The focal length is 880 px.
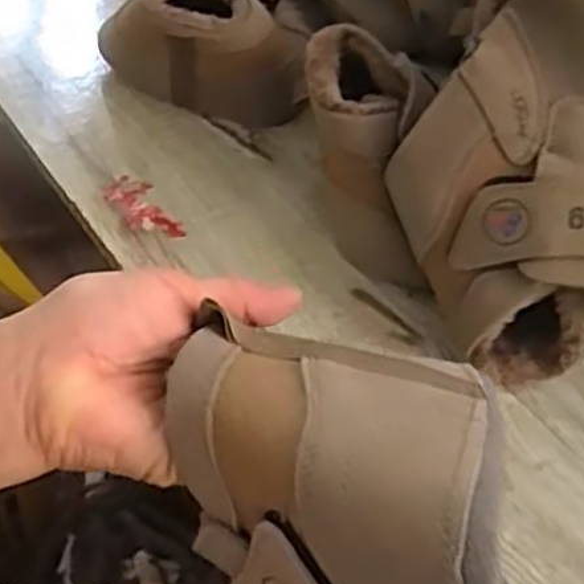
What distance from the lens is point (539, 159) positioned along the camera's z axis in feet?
1.692

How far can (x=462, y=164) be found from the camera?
520 millimetres

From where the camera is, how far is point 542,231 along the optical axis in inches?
19.85

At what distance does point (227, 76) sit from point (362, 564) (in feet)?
1.472

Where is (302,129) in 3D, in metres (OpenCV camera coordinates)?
(0.007, -0.130, 0.696)

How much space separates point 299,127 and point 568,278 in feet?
0.879

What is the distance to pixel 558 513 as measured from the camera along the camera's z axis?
0.521 metres

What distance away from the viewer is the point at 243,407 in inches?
11.51

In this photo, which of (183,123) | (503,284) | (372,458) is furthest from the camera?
(183,123)

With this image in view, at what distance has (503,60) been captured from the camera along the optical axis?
0.528 meters

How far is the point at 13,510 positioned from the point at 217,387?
545 mm

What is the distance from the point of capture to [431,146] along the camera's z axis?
0.522 meters

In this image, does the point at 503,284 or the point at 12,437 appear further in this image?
the point at 503,284

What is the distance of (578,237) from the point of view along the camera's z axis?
19.82 inches

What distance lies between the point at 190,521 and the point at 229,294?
20.85 inches

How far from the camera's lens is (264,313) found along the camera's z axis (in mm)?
352

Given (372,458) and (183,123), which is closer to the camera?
(372,458)

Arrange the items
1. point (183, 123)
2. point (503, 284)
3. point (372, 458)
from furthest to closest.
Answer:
point (183, 123) > point (503, 284) > point (372, 458)

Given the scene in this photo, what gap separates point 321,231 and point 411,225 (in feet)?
0.394

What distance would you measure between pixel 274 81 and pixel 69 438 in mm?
420

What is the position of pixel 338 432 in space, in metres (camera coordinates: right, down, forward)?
(0.013, 0.042, 0.280)

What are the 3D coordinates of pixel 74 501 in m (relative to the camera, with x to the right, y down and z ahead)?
(-0.210, 0.200, 0.849)
